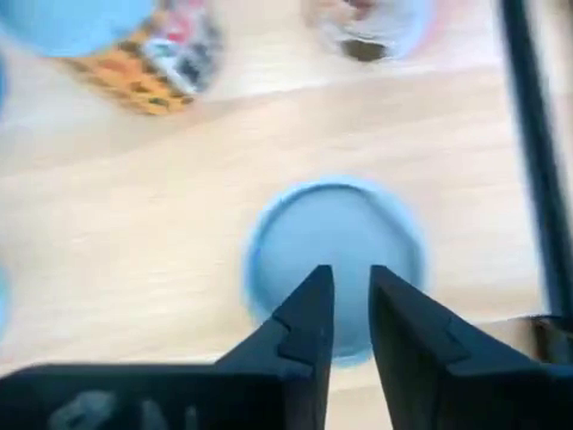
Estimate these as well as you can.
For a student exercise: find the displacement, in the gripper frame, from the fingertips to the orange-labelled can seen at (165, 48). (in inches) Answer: Left 2.6 inches, up 2.5 inches and forward 2.1 inches
